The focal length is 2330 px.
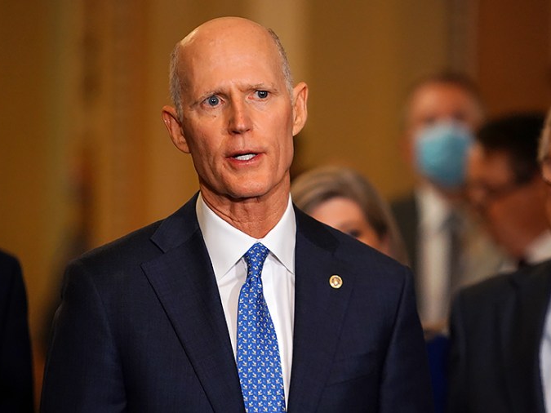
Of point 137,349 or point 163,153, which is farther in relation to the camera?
point 163,153

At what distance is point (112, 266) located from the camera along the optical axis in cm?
474

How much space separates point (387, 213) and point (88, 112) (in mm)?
8326

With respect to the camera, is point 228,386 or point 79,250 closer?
point 228,386

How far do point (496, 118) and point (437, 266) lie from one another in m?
1.34

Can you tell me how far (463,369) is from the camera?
6.28 metres

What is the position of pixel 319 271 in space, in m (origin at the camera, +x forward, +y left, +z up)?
(4.92, -0.09, -0.14)

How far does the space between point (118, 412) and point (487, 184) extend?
15.5ft

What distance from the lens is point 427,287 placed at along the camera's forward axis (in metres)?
10.9

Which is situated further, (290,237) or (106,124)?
(106,124)

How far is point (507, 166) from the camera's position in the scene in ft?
29.5

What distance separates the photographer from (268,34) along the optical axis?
481 cm

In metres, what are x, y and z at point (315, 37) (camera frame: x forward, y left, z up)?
(14.04, -0.24, 1.01)

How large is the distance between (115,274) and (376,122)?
1017 centimetres

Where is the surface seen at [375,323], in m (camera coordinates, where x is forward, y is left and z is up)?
(4.86, -0.21, -0.24)

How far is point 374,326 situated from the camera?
15.9 feet

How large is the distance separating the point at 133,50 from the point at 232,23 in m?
10.3

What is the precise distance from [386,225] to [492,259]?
2490 mm

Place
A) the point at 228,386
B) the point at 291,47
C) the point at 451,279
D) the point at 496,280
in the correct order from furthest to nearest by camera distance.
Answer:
the point at 291,47
the point at 451,279
the point at 496,280
the point at 228,386

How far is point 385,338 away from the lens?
4.87 meters

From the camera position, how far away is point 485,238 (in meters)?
10.3

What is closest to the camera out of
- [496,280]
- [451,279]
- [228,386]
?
[228,386]

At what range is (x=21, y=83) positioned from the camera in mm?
16303
